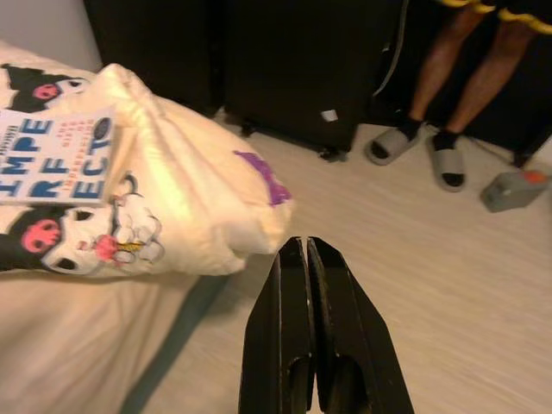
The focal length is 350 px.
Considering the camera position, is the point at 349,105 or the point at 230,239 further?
the point at 349,105

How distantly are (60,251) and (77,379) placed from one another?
14.6cm

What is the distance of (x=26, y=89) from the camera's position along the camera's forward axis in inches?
23.83

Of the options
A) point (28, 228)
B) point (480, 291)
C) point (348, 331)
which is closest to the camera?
point (348, 331)

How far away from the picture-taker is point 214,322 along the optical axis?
81.7 centimetres

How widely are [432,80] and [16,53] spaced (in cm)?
107.7

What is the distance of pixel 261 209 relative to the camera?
20.62 inches

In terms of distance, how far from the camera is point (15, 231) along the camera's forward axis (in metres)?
0.39

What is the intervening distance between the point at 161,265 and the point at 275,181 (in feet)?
0.83

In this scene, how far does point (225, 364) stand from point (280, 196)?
413 millimetres

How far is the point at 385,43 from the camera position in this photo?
86.7 cm

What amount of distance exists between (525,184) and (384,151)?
42.6 cm

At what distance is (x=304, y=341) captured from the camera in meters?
0.07

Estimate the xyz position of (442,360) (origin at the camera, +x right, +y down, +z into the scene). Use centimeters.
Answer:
(38.0, 36.0, 81.5)

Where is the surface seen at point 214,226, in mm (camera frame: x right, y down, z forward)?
(-79, 29, 442)

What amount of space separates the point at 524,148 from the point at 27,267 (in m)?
1.45

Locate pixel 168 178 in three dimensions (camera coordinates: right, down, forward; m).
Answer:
(-0.133, -0.030, 0.430)

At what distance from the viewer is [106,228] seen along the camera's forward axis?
15.89 inches

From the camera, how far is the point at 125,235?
40.4 centimetres

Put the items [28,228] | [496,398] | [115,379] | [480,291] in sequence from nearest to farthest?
[28,228] < [115,379] < [496,398] < [480,291]

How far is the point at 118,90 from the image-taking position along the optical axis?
1.676 ft

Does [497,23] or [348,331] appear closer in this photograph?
[348,331]

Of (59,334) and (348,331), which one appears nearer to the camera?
(348,331)
